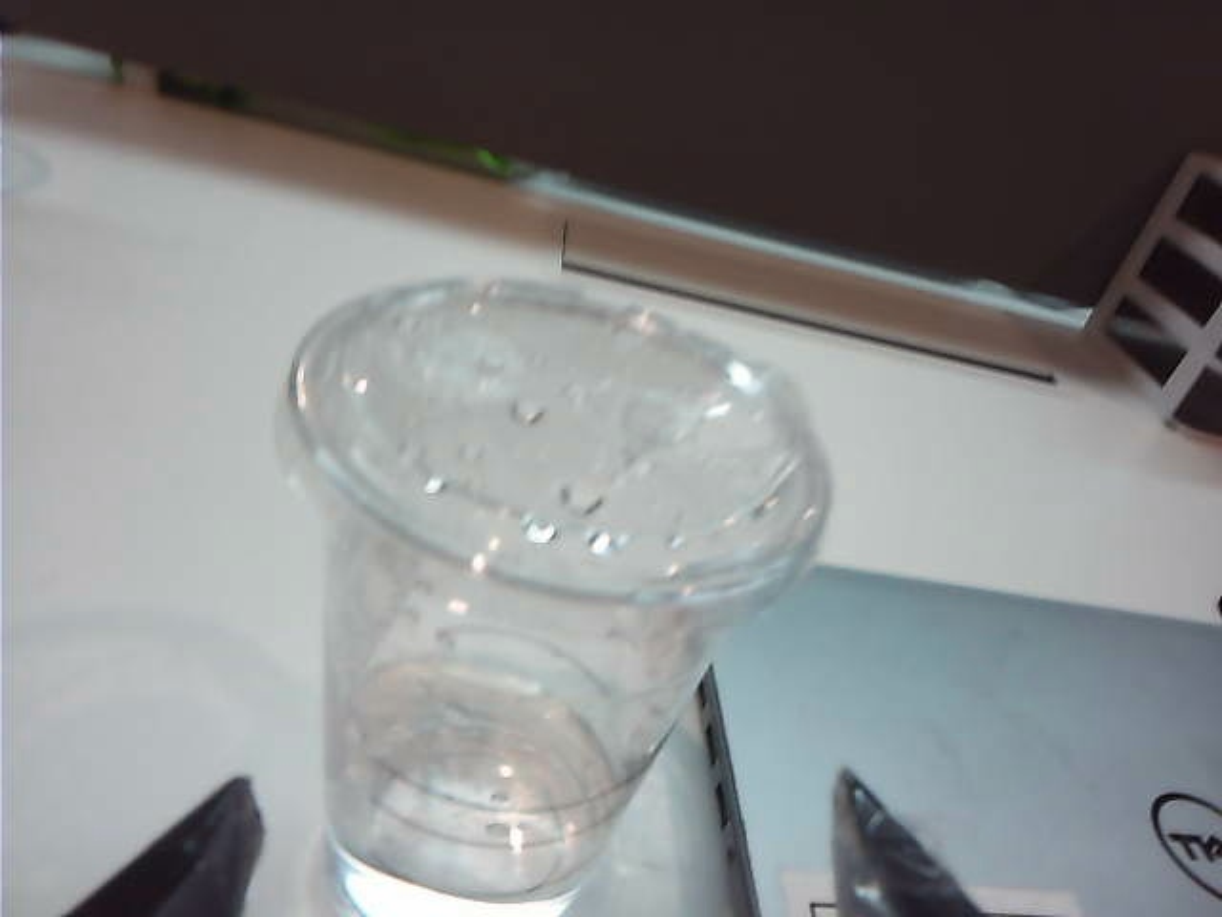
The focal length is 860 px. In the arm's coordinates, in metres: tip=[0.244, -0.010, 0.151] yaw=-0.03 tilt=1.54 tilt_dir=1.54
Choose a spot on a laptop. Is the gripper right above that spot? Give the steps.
Laptop: pixel (1041, 736)
Going straight down, the gripper lands: below the picture
Error right in the picture ≈ 0.181 m
Error up in the picture ≈ 0.147 m
Picture right, in the arm's axes = (cos(yaw), sin(yaw)) = (cos(-0.03), sin(-0.03)) = (1.000, -0.030)
Picture up, in the arm's axes = (-sin(yaw), cos(yaw)) = (0.030, 1.000)
Move = error right · picture right + error up · picture up = 0.181 · (1.000, -0.030) + 0.147 · (0.030, 1.000) = (0.185, 0.142) m
New position = tip + move = (0.244, -0.010) + (0.185, 0.142) = (0.429, 0.132) m
Length of the move = √(0.185² + 0.142²) = 0.233 m
Lined up (within 0.02 m)? 0.233 ≥ 0.02, so no
